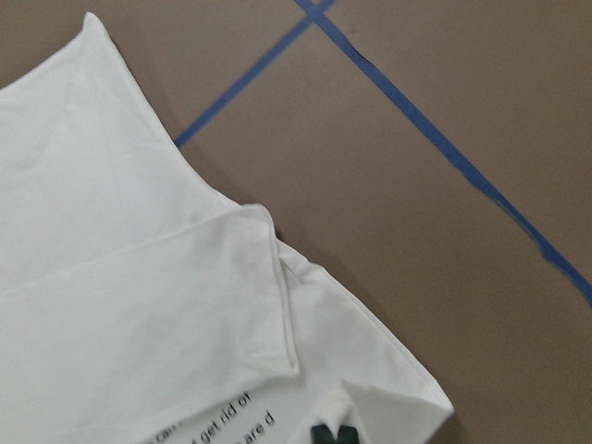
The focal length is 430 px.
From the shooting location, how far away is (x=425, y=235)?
0.994ft

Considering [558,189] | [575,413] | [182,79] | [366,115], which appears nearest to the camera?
[575,413]

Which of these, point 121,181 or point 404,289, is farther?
point 121,181

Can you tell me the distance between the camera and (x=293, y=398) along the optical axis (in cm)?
30.3

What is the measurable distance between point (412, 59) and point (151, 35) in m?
0.25

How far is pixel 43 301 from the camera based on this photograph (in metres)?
0.39

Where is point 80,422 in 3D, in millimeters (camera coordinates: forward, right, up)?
(346, -176, -164)

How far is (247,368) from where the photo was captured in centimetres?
31.3

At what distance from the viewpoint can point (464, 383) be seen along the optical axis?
27.9 centimetres

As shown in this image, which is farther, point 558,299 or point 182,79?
point 182,79

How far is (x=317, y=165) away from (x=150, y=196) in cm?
14.9

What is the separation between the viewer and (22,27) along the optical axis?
1.529ft

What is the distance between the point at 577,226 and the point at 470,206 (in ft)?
0.22

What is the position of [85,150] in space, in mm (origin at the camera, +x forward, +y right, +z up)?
(404, -200, 66)

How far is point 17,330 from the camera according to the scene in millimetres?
390

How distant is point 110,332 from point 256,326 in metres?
0.13

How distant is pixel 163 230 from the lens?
0.36 metres

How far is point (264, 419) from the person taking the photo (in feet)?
1.00

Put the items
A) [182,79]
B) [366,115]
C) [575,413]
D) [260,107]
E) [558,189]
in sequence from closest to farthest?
[575,413] < [558,189] < [366,115] < [260,107] < [182,79]

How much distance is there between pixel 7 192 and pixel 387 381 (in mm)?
399

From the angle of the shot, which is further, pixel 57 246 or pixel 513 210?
pixel 57 246

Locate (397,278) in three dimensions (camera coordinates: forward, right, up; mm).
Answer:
(303, 71, -41)

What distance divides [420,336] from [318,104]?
7.56 inches
